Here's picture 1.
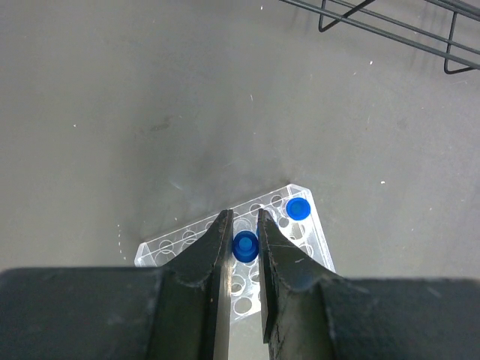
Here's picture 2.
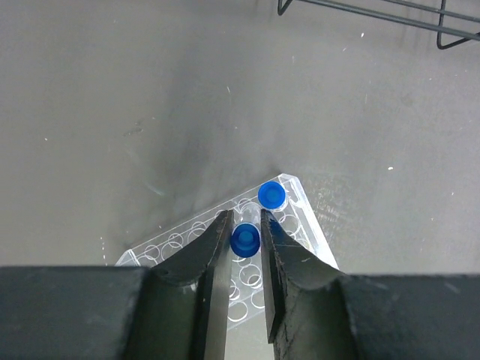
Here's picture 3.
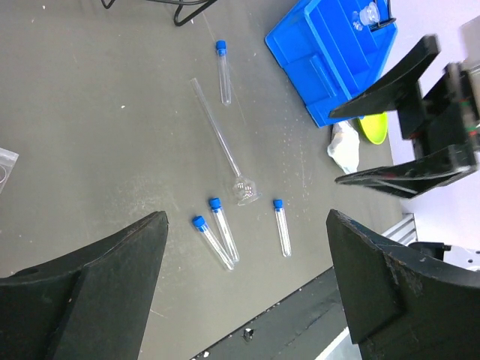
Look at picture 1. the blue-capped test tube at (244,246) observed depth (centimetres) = 14.4
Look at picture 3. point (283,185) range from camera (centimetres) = 46.2
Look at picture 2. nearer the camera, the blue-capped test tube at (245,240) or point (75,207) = blue-capped test tube at (245,240)
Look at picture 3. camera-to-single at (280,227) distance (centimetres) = 44.5
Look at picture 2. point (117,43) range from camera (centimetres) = 20.0
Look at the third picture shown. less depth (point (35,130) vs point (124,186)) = point (35,130)
